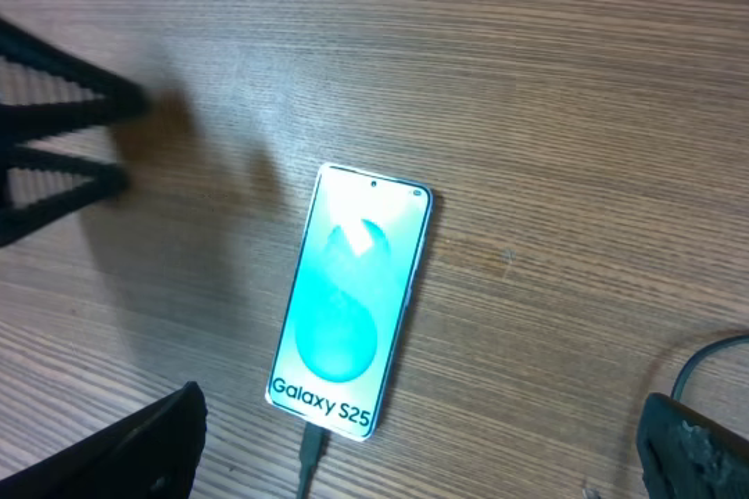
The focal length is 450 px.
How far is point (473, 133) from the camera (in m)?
0.245
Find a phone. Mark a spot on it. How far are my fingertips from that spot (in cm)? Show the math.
Where the fingertips would meet: at (422, 413), depth ≈ 9.5 cm
Phone: at (369, 207), depth ≈ 25.0 cm
Ahead = object depth - fingertip depth = 25.0 - 9.5 = 15.5 cm
Right of the fingertips ≈ -2.9 cm
Down from the fingertips ≈ -5.7 cm
Straight-line distance = sqrt(ahead^2 + right^2 + down^2) = sqrt(15.5^2 + (-2.9)^2 + (-5.7)^2) = 16.8 cm
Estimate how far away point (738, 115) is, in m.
0.215
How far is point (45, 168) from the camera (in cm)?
27.3
